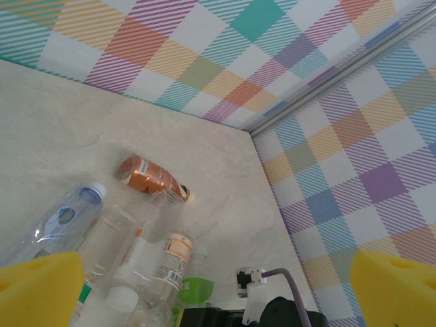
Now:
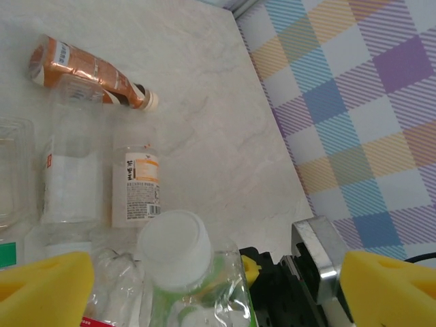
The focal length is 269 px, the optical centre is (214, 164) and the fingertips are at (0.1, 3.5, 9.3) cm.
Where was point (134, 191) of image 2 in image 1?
[164, 258]
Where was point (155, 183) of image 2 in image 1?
[182, 259]
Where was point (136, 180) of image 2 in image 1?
[168, 251]
